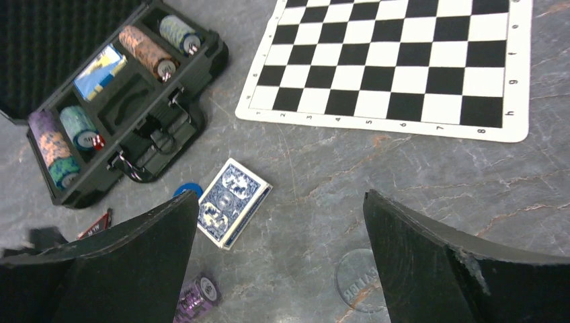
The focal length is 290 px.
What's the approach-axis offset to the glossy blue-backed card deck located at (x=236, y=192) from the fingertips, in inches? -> about 4.2 inches
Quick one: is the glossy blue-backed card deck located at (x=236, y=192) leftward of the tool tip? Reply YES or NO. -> YES
